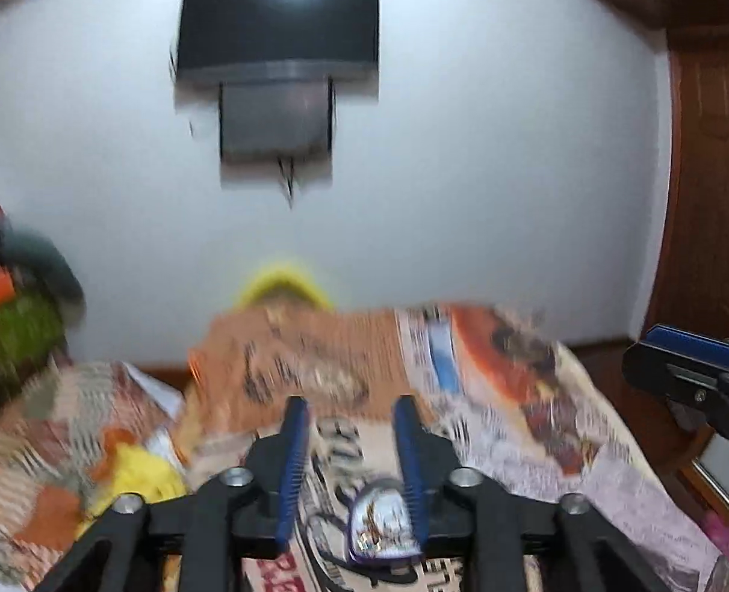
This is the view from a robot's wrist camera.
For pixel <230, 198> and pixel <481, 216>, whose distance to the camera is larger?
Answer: Pixel <481, 216>
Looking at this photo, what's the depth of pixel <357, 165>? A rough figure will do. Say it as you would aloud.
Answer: One hundred thirty-four centimetres
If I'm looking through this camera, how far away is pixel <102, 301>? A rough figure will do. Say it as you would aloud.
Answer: One hundred thirty-one centimetres
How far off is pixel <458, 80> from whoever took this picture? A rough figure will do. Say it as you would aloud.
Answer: One hundred twenty-eight centimetres
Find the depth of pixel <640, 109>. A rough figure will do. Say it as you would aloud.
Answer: One hundred forty-four centimetres
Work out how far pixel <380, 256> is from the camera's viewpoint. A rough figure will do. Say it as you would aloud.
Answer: One hundred forty-nine centimetres
